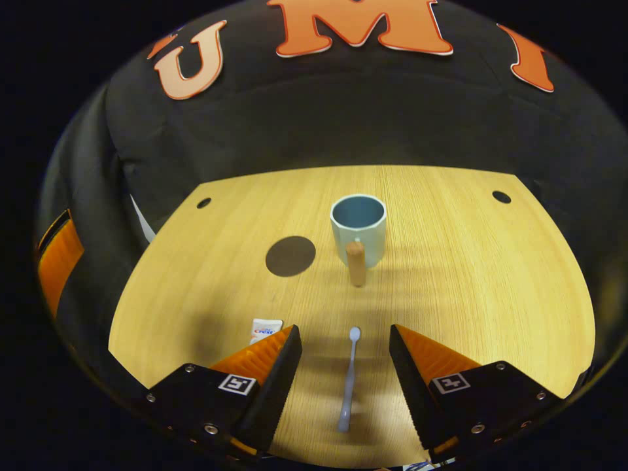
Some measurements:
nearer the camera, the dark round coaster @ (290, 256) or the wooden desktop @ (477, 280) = the wooden desktop
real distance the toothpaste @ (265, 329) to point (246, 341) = 0.040 m
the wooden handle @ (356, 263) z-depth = 0.243 m
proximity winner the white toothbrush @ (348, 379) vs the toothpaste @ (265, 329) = the white toothbrush
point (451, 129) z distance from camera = 0.385 m
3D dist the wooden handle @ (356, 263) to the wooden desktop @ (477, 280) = 0.192 m
